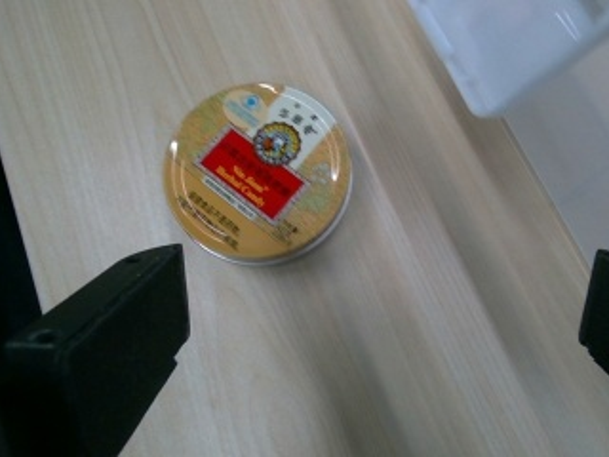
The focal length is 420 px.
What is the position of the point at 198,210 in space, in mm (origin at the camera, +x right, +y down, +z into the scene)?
(-37, -7, 153)

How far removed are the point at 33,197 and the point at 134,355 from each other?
0.479 feet

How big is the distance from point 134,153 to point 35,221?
0.160 feet

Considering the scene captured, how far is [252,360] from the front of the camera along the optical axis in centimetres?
16.1

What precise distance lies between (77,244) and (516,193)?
184 mm

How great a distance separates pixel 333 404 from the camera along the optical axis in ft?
0.507

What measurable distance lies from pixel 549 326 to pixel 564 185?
0.060 m

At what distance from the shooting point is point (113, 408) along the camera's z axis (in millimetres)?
67

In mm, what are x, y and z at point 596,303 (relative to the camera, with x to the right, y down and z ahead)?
(61, 16, 80)

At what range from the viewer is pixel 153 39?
0.200 meters

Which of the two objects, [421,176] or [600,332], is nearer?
[600,332]

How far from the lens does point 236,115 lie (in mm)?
161

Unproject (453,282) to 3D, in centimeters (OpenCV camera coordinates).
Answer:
(6.0, 2.2, 16.1)

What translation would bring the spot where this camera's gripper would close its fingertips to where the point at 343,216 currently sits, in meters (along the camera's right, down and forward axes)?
(-0.003, -0.012, 0.060)

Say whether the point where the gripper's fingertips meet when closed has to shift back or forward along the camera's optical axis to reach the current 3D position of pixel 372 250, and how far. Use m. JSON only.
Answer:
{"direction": "forward", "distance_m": 0.056}

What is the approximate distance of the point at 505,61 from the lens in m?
0.114

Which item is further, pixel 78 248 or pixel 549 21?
pixel 78 248

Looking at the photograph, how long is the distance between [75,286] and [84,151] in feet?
0.194

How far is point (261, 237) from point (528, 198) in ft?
0.367

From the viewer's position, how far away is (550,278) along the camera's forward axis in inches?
6.22

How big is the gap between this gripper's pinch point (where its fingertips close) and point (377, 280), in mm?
56

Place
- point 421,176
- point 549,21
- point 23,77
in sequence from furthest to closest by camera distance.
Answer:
point 23,77 → point 421,176 → point 549,21

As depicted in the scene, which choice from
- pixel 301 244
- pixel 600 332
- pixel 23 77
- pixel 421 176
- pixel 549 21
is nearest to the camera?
pixel 600 332

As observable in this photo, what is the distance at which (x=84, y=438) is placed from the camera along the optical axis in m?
0.061

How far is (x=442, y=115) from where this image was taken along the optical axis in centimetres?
17.8

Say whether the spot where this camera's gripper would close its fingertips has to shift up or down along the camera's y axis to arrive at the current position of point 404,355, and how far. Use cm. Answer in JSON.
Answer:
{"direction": "down", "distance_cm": 4.2}

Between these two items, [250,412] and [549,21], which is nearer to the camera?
[549,21]
